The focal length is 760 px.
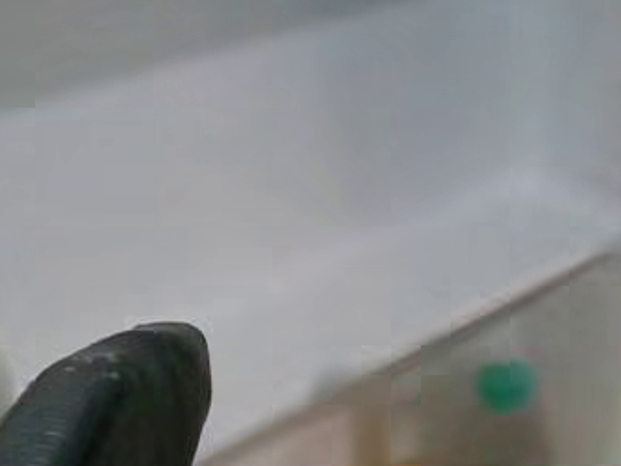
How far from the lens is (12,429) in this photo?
0.232ft

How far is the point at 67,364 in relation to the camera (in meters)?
0.08

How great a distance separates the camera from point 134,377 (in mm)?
75

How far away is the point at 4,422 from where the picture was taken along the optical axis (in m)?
0.07

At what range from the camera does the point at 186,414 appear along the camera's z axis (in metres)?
0.09

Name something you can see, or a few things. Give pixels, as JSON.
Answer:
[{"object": "green cap", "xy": [503, 383]}]
